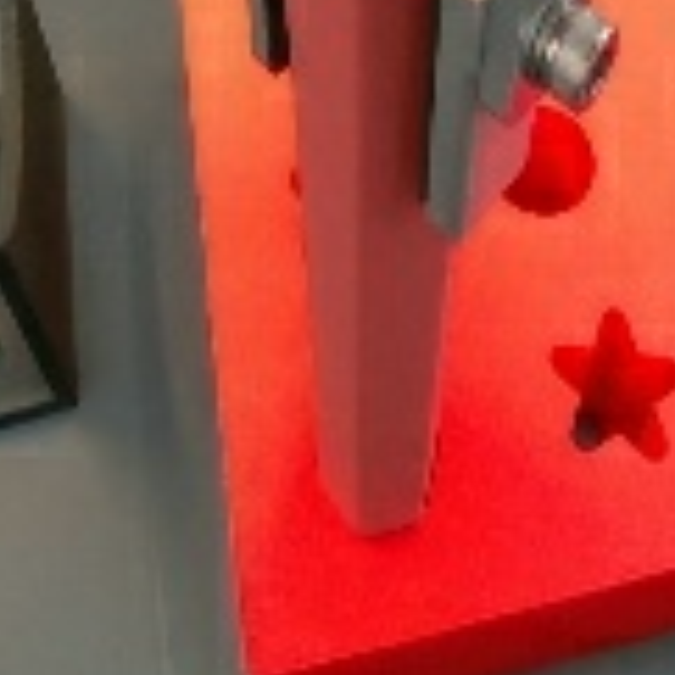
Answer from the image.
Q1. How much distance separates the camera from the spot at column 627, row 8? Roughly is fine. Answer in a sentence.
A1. From where the picture was taken, the spot at column 627, row 8 is about 0.31 m away.

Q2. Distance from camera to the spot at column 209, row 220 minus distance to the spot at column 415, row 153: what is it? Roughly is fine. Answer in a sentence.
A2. From the viewpoint, the spot at column 209, row 220 is farther than the spot at column 415, row 153 by approximately 0.14 m.

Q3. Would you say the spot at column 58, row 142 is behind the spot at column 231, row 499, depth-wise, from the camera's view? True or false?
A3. True.

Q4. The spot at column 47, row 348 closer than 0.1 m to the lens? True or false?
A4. False.

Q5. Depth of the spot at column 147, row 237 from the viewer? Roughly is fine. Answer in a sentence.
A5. By my estimate, the spot at column 147, row 237 is 0.34 m from the camera.

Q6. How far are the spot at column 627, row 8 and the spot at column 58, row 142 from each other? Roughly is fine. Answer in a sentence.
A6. Measured in 3D, the distance from the spot at column 627, row 8 to the spot at column 58, row 142 is 0.22 m.

